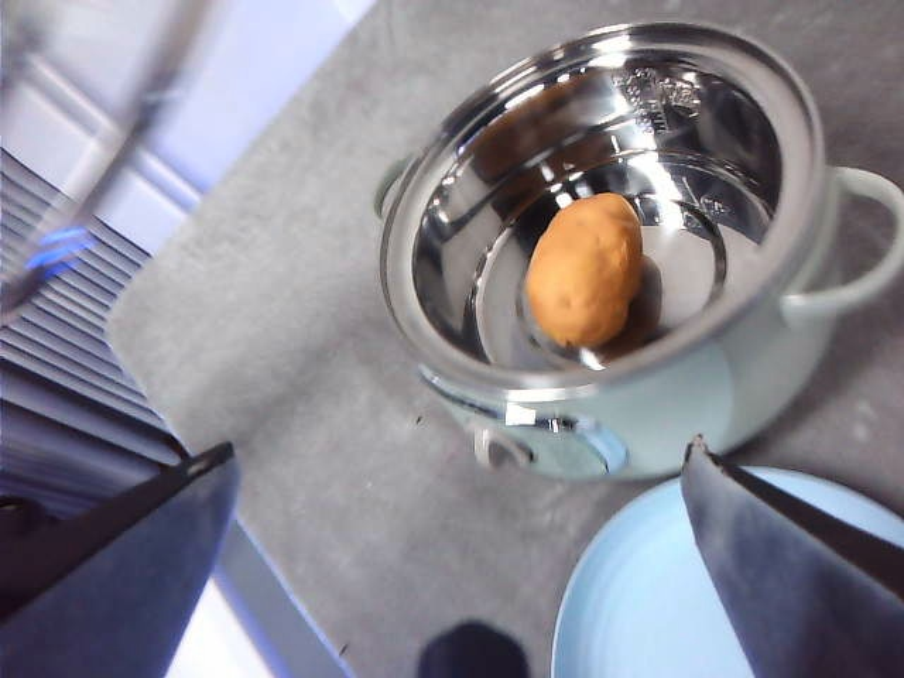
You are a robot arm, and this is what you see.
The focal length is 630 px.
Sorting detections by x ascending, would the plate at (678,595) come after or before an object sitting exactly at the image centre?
after
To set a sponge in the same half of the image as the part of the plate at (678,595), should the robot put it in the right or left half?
right
